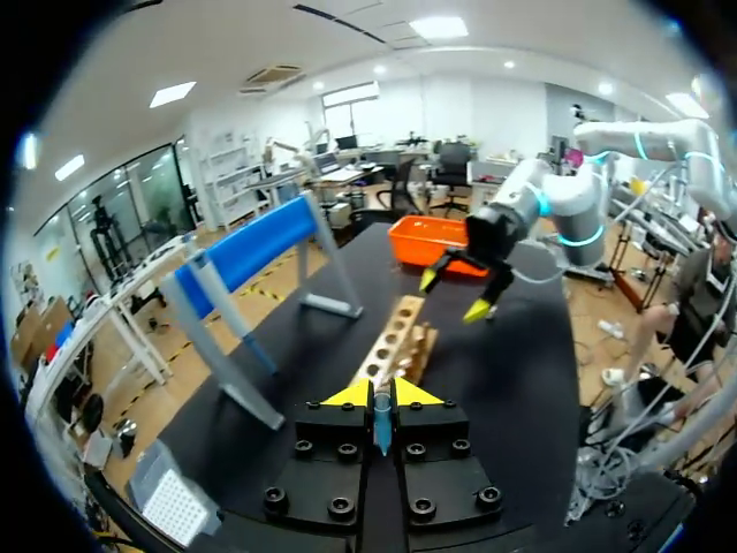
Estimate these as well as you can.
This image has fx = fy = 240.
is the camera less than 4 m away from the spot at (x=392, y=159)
No
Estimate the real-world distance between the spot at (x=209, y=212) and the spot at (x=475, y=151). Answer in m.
5.39 m
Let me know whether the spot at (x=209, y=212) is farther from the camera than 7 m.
No
